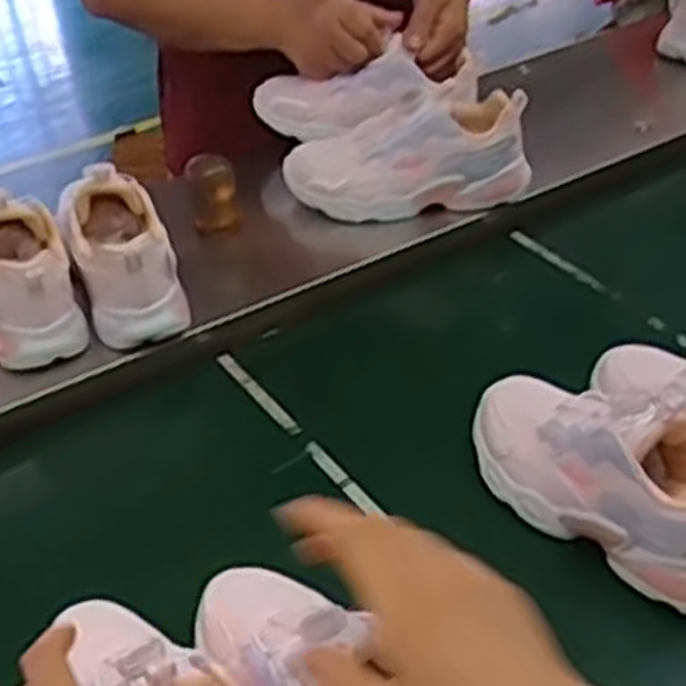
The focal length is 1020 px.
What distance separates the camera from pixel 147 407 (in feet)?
2.656

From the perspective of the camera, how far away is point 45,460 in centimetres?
78.0

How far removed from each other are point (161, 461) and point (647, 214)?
70.9 cm

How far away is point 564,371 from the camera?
961 millimetres

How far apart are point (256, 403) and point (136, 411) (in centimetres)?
9.8

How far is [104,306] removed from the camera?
2.598 ft

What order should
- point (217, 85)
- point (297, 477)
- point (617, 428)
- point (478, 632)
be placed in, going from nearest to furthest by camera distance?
1. point (478, 632)
2. point (617, 428)
3. point (297, 477)
4. point (217, 85)

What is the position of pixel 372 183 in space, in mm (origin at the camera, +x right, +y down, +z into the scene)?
(27, -143, 929)

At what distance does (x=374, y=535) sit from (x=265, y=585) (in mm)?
189

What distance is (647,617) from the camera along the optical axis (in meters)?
0.635

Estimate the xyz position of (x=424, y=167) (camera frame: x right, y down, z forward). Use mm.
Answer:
(72, -156, 923)

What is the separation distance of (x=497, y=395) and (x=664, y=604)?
0.181 metres

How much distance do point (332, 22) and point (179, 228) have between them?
234 millimetres

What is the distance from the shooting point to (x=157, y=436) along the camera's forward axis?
790mm

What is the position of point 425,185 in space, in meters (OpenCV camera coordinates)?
(0.074, -0.142, 0.931)

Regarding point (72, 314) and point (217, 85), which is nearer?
point (72, 314)

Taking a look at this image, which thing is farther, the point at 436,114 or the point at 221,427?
the point at 436,114

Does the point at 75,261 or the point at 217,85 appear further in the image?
the point at 217,85

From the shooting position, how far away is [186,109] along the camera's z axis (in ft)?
3.792

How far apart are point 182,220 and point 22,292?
8.45 inches

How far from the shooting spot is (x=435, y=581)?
1.306 feet

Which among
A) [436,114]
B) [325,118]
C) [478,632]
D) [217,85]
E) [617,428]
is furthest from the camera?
[217,85]

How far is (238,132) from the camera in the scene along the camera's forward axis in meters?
1.141
